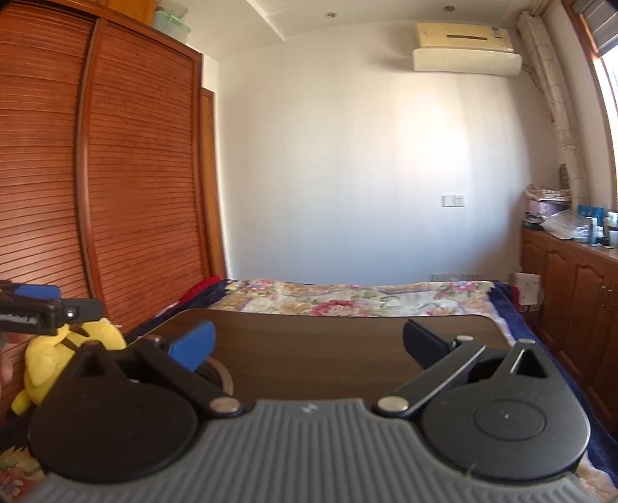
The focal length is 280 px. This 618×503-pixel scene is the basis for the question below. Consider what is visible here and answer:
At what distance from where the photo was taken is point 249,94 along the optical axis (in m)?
2.232

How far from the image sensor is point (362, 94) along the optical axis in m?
1.964

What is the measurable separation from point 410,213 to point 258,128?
4.752 feet

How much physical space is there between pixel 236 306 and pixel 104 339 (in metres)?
0.680

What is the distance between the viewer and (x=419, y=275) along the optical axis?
2093 mm

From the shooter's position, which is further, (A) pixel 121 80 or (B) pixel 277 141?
(B) pixel 277 141

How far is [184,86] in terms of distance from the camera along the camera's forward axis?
3.956 ft

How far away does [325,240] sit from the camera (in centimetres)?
226.9

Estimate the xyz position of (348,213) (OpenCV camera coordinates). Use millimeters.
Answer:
(269, -318, 2173)

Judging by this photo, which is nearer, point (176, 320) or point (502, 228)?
point (176, 320)

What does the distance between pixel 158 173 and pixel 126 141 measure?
22.9 centimetres

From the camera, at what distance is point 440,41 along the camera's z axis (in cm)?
151.5

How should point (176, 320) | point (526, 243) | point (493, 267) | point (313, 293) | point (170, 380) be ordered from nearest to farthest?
point (170, 380)
point (176, 320)
point (313, 293)
point (526, 243)
point (493, 267)

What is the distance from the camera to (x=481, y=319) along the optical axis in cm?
44.3

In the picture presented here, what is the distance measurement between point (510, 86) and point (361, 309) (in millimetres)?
2108

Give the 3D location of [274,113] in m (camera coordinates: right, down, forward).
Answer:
(-0.333, -1.197, 2.199)

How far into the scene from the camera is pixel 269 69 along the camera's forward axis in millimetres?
2134

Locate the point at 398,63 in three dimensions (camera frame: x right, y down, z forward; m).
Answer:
(0.675, -1.513, 1.820)

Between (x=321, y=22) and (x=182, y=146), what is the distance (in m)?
1.696

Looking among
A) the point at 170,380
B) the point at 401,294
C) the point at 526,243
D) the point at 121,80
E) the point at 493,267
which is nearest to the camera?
the point at 170,380

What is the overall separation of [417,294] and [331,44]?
209.8cm

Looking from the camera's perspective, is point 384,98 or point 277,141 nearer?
point 384,98

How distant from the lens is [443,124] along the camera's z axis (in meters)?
1.827
